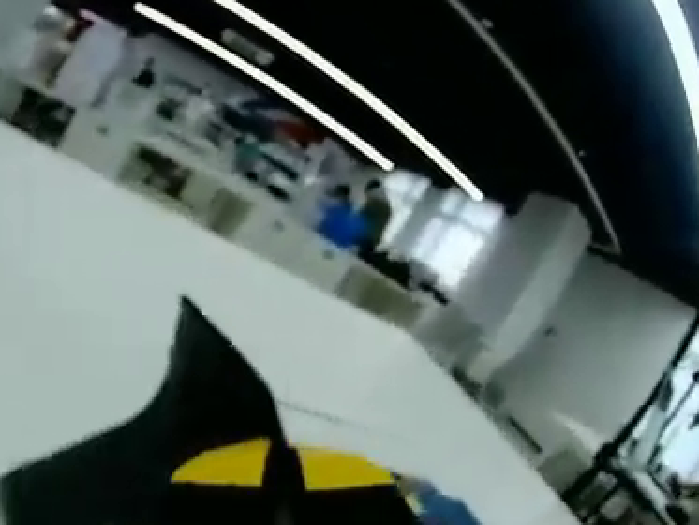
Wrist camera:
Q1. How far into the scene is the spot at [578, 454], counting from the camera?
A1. That's 1.73 metres.

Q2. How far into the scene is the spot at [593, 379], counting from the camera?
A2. That's 3.72 metres.

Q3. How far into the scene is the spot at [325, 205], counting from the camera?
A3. That's 2.90 metres.

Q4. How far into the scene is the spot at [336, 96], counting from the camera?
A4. That's 5.55 metres.

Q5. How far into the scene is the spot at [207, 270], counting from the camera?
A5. That's 0.67 metres.

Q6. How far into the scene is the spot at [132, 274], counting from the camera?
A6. That's 0.47 metres.

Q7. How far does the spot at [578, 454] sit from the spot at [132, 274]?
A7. Estimated: 2.25 metres.

